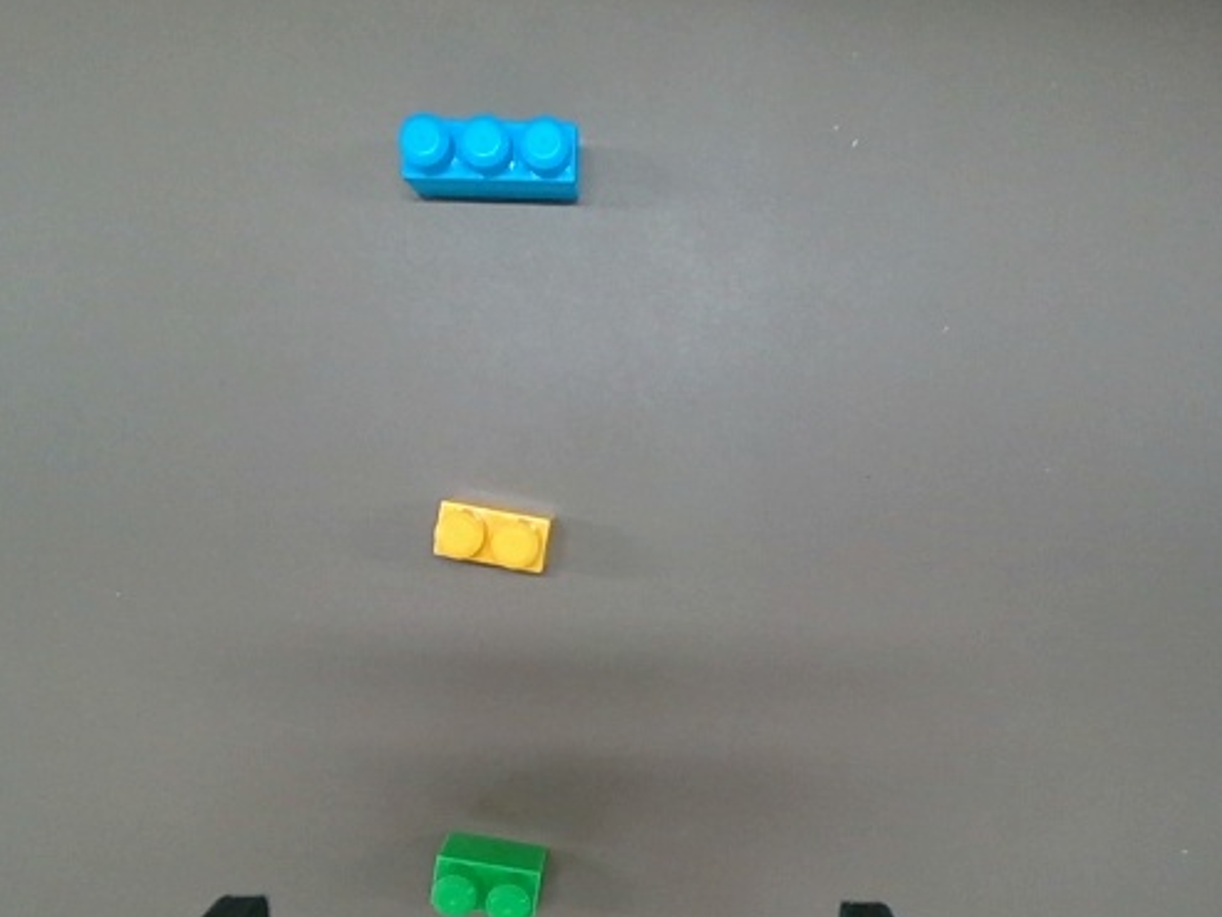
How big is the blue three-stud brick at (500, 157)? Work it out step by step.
Physical size: about 9.2 cm
Endpoints: (402, 155), (575, 159)
Size in the image = sqrt((575 - 402)^2 + (159 - 155)^2) = 173 px
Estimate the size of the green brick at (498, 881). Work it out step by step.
Physical size: about 6.3 cm
Endpoints: (434, 871), (539, 888)
Size in the image = sqrt((539 - 434)^2 + (888 - 871)^2) = 106 px
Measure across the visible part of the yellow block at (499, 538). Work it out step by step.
Physical size: about 6.2 cm
Endpoints: (437, 528), (547, 546)
Size in the image = sqrt((547 - 437)^2 + (546 - 528)^2) = 111 px
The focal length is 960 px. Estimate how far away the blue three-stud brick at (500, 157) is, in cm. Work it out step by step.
Depth = focal length * physical size / size in the image = 960 * 9.2 / 173 = 51.1 cm
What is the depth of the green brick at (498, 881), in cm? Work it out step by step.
Depth = focal length * physical size / size in the image = 960 * 6.3 / 106 = 57.1 cm
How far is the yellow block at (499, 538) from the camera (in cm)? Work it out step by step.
Depth = focal length * physical size / size in the image = 960 * 6.2 / 111 = 53.6 cm
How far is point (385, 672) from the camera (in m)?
0.589
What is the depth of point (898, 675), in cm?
58.7
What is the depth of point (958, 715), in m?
0.590
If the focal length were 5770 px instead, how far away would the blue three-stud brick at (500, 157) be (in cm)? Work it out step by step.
Depth = focal length * physical size / size in the image = 5770 * 9.2 / 173 = 306.8 cm
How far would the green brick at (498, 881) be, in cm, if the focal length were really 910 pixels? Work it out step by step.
Depth = focal length * physical size / size in the image = 910 * 6.3 / 106 = 54.1 cm
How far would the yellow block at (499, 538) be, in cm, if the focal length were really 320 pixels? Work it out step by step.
Depth = focal length * physical size / size in the image = 320 * 6.2 / 111 = 17.9 cm
